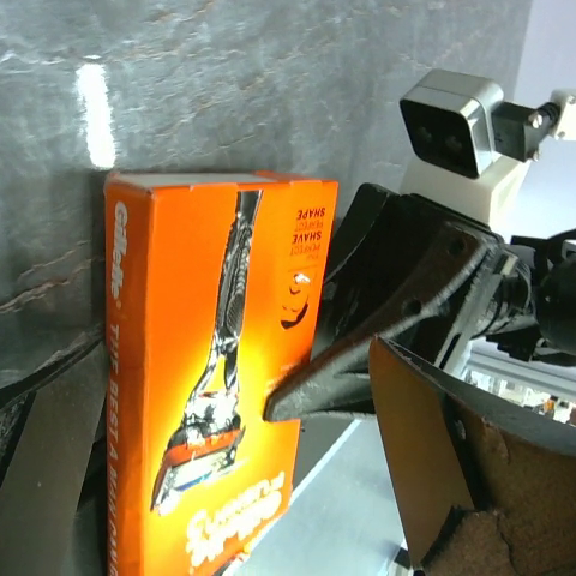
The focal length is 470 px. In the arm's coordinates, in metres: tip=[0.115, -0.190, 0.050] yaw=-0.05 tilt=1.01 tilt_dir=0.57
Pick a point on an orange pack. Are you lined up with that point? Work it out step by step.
Orange pack: at (217, 255)
Where the gripper would land if lowered straight down: (200, 335)
Offset right in the picture ≈ 0.007 m
Offset up in the picture ≈ 0.026 m
Picture right, in the arm's axes = (cos(yaw), sin(yaw)) = (cos(-0.05), sin(-0.05)) = (0.999, -0.050)
Picture up, in the arm's axes = (-sin(yaw), cos(yaw)) = (0.050, 0.999)
Move = offset right · picture right + offset up · picture up = 0.007 · (0.999, -0.050) + 0.026 · (0.050, 0.999) = (0.008, 0.026) m
Goal = tip + move = (0.115, -0.190) + (0.008, 0.026) = (0.123, -0.164) m
Distance to move = √(0.008² + 0.026²) = 0.027 m
Lined up (within 0.02 m)? 0.027 ≥ 0.02, so no
